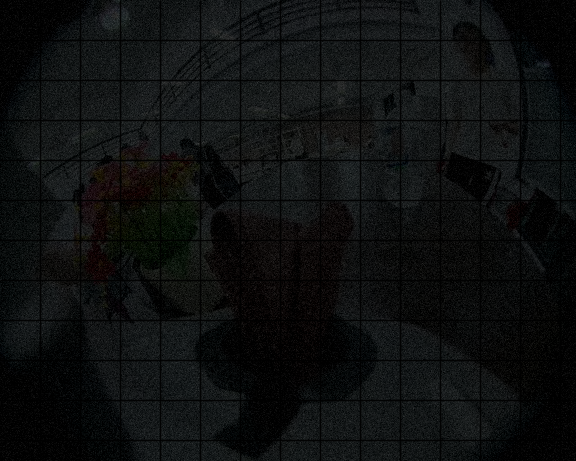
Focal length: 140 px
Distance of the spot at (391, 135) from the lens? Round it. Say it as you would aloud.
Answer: sixteen centimetres
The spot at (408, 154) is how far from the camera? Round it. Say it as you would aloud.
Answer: fifteen centimetres
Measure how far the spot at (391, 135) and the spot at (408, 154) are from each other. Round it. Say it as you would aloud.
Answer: four centimetres
